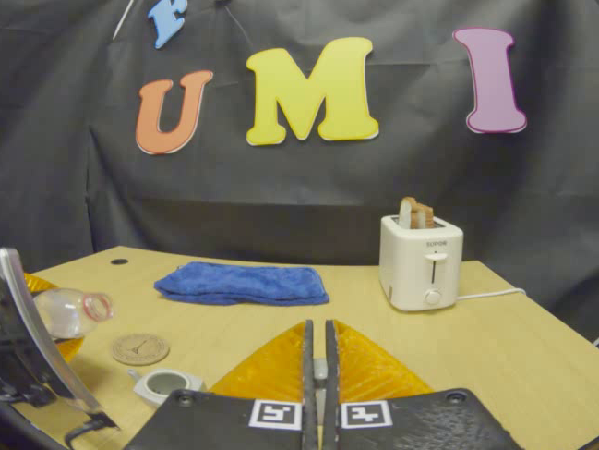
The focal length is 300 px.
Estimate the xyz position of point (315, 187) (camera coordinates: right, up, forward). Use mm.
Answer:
(39, 107, 737)

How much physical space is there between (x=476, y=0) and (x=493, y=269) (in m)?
0.834

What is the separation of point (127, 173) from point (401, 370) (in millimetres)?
1068

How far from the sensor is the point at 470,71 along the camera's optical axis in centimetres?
52.4

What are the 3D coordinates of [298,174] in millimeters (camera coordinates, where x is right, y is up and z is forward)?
(-3, 146, 748)

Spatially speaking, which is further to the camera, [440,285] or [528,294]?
[528,294]

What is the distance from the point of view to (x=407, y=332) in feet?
1.418

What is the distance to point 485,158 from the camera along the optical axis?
1.866 ft

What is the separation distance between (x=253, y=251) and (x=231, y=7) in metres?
0.946

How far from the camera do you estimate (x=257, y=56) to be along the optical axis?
2.436ft

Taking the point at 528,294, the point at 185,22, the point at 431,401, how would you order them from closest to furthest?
the point at 431,401 → the point at 528,294 → the point at 185,22

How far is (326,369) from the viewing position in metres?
0.104

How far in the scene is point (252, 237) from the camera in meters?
0.816

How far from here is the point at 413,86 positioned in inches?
23.63

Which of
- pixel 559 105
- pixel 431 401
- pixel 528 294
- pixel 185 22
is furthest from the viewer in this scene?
pixel 185 22

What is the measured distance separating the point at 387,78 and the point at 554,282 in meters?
0.734

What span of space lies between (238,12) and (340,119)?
0.608 metres

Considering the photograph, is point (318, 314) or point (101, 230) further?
point (101, 230)

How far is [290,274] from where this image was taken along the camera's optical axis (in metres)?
0.678

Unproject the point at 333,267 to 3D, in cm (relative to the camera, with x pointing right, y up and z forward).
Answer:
(8.8, -12.7, 76.7)

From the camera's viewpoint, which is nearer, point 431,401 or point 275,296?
point 431,401

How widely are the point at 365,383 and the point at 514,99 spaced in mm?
725

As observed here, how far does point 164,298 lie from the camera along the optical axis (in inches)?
22.75
